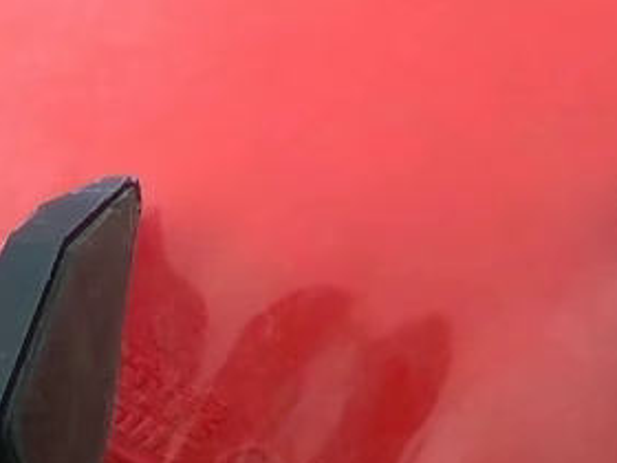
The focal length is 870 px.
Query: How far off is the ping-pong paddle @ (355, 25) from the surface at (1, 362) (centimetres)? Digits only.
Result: 8.5
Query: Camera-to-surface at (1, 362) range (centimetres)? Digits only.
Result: 8.3
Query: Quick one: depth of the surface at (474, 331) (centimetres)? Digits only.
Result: 13.2
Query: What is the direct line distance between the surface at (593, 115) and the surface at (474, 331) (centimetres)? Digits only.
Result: 4.0
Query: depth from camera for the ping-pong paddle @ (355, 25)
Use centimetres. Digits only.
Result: 14.4
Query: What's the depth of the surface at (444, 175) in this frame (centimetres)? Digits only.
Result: 13.7
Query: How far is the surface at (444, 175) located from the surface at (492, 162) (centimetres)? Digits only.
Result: 0.8
